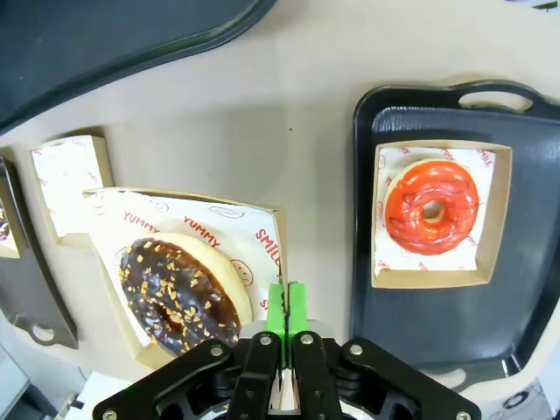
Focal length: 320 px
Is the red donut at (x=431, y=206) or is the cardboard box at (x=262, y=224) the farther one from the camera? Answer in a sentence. Between the red donut at (x=431, y=206) and the cardboard box at (x=262, y=224), the object deeper in the scene is the red donut.
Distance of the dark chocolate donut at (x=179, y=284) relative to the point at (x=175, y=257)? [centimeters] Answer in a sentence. A string stretched from the point at (x=175, y=257) to the dark chocolate donut at (x=179, y=284) would measure 1.3 centimeters.
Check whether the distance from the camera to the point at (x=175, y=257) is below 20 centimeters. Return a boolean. True
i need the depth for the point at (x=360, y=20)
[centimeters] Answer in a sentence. From where the picture was taken, the point at (x=360, y=20) is about 24.3 centimeters away.
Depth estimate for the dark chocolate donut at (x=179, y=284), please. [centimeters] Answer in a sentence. The dark chocolate donut at (x=179, y=284) appears at a camera distance of 14.7 centimeters.
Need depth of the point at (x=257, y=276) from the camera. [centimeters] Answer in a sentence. The camera sees the point at (x=257, y=276) at a depth of 15.4 centimeters.
